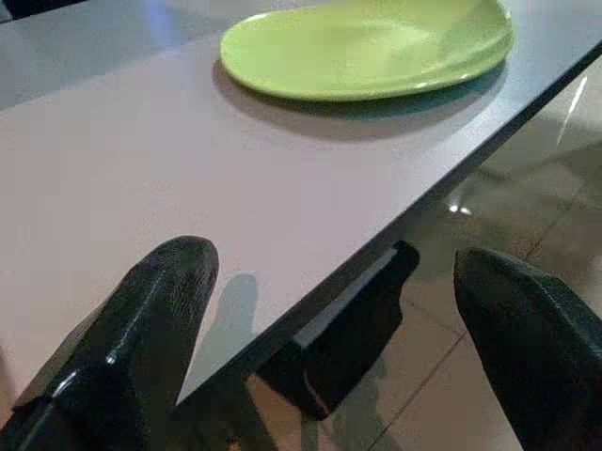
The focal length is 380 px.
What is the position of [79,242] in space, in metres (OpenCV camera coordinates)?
(-0.103, 0.007, 0.176)

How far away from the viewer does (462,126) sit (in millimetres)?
215

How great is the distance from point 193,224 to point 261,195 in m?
0.036

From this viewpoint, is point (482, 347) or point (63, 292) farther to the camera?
point (63, 292)

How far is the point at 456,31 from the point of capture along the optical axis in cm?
29.0

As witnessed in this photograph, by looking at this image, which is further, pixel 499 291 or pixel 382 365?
pixel 382 365

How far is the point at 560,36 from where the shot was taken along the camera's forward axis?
0.281 meters

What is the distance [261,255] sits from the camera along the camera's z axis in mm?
162

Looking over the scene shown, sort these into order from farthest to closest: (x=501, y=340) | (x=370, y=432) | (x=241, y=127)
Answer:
(x=370, y=432) > (x=241, y=127) > (x=501, y=340)

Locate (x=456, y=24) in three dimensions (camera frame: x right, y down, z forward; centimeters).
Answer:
(11.8, -15.8, 29.6)

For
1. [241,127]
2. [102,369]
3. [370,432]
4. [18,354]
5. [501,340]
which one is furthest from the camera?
[370,432]

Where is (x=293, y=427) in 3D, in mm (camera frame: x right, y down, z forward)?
(-24, 416, 803)

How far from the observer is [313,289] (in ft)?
0.486

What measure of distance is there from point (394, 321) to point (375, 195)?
743 millimetres

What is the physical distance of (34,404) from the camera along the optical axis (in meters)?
0.054

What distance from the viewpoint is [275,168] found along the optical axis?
205mm

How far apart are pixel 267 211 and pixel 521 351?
0.127m

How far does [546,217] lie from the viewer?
106.1 centimetres

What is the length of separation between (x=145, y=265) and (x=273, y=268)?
8.2 centimetres

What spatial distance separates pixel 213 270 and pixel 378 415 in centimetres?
81.1

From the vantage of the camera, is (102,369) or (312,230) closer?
(102,369)

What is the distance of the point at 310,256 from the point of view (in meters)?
0.160

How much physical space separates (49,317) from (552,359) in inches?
6.41
